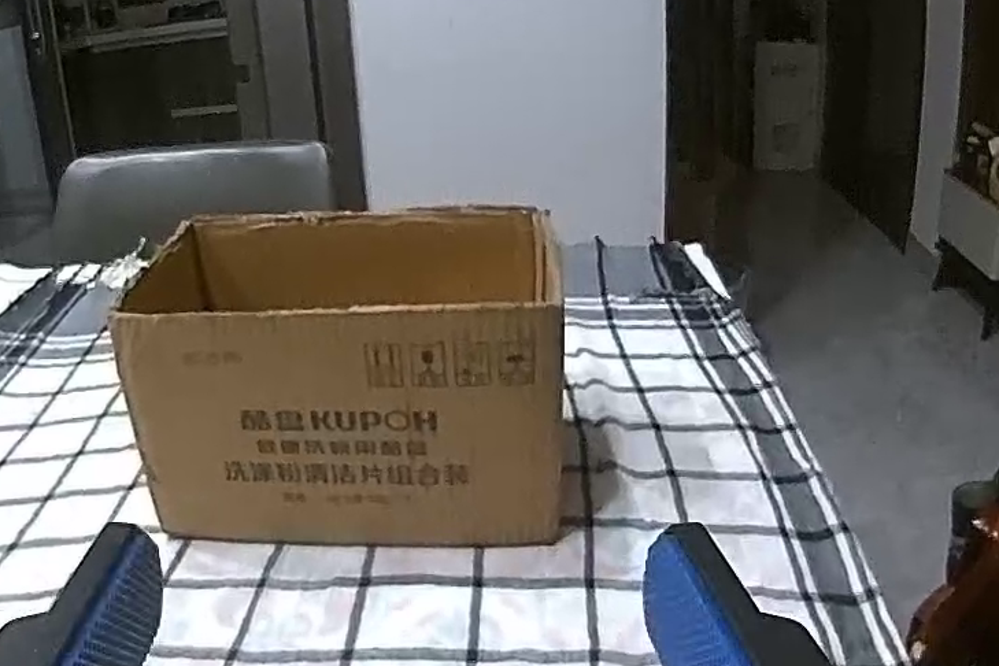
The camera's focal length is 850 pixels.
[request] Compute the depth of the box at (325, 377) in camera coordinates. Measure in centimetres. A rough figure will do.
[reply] About 42 cm.
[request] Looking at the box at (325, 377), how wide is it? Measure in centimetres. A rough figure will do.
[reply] Approximately 23 cm.
